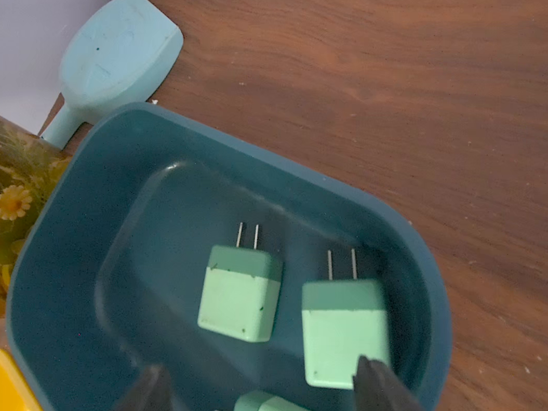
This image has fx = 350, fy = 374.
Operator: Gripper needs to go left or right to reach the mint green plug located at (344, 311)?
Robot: Going by the photo, right.
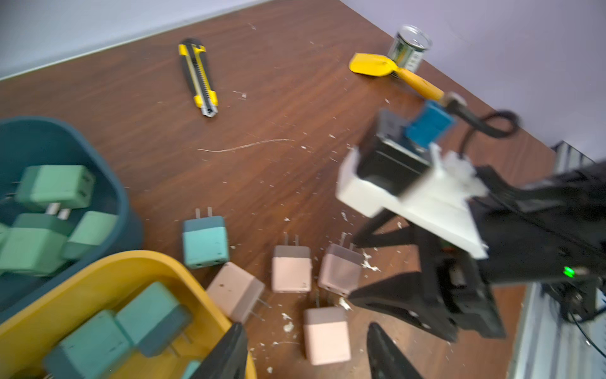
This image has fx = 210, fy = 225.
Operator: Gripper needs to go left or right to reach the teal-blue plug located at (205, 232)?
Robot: Going by the photo, left.
